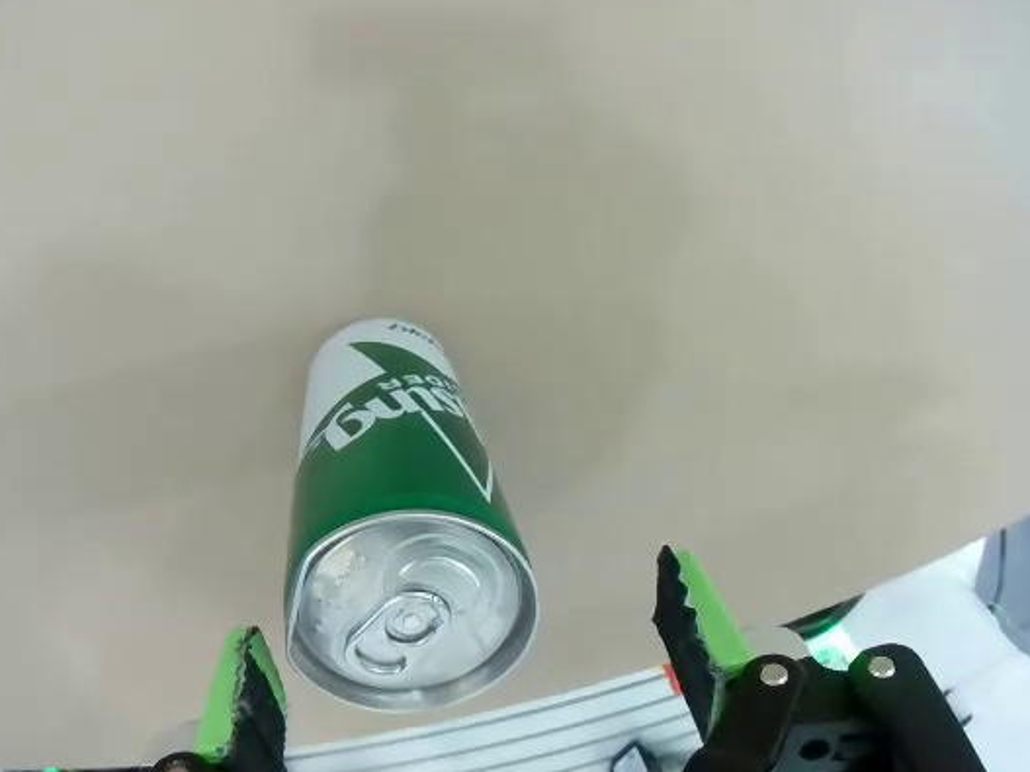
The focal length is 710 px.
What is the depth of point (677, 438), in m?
0.28
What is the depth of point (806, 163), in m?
0.24
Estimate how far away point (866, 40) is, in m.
0.22
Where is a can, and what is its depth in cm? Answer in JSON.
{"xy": [409, 577], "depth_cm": 12.8}
